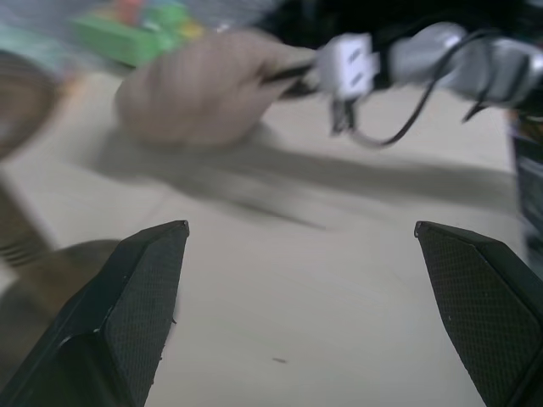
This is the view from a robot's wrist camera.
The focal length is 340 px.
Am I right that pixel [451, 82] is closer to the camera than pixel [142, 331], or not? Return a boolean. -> false
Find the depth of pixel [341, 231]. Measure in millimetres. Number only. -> 347
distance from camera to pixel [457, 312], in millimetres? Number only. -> 79
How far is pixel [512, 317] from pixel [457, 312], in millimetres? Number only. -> 18
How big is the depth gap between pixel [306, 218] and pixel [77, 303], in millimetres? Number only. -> 300
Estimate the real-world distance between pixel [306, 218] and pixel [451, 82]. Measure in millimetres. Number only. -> 193
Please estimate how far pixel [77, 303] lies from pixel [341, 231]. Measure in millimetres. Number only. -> 306
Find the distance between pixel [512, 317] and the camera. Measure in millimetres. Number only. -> 62
